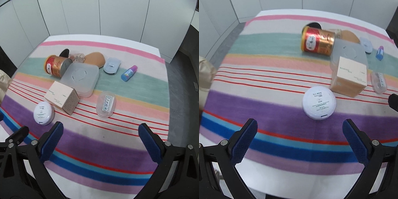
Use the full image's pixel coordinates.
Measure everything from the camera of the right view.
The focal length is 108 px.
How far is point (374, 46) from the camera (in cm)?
24.4
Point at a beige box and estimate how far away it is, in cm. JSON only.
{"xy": [350, 76], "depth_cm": 14.5}
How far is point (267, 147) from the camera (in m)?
0.153
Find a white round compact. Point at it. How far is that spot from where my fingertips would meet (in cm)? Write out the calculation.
Where the fingertips would meet: at (299, 117), depth ≈ 13.1 cm
White round compact: at (319, 103), depth ≈ 16.5 cm
Forward = object depth - fingertip depth = 16.5 - 13.1 = 3.4 cm
Right of the fingertips ≈ 3.1 cm
Down from the fingertips ≈ -1.3 cm
Distance = sqrt(forward^2 + right^2 + down^2) = sqrt(3.4^2 + 3.1^2 + (-1.3)^2) = 4.8 cm
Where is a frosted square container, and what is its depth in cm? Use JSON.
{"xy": [350, 53], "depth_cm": 19.5}
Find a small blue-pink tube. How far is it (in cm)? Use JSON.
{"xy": [379, 53], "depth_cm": 21.3}
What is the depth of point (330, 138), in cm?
15.7
